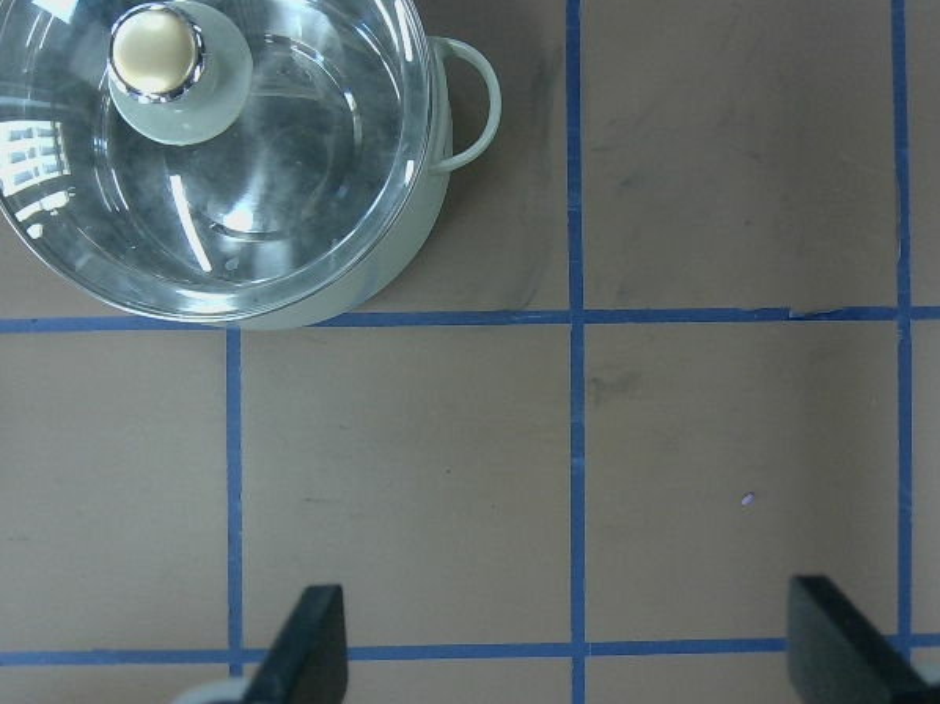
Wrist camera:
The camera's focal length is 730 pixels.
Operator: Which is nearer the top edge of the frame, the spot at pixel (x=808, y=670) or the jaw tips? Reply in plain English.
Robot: The jaw tips are closer to the top edge than the spot at pixel (x=808, y=670).
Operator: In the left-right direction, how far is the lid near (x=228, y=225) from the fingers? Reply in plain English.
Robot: Measured left/right from the fingertips, the lid near (x=228, y=225) sits 18.0 cm left.
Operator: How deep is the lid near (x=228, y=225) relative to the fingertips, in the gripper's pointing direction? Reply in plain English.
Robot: The approach-axis offset between the TCP and the lid near (x=228, y=225) is 28.8 cm.
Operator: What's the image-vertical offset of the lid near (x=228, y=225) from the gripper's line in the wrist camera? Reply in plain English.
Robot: In end-effector coordinates, the vertical delta from the gripper's pointing axis to the lid near (x=228, y=225) is 9.3 cm up.
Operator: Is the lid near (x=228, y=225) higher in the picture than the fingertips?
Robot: Yes.
